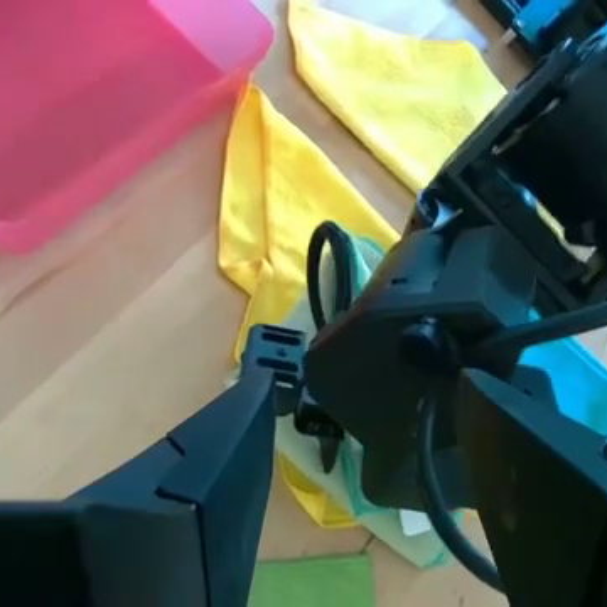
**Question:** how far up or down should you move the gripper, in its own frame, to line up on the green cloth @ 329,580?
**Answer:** 0.24 metres down

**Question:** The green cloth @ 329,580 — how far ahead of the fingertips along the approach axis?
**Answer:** 0.19 metres

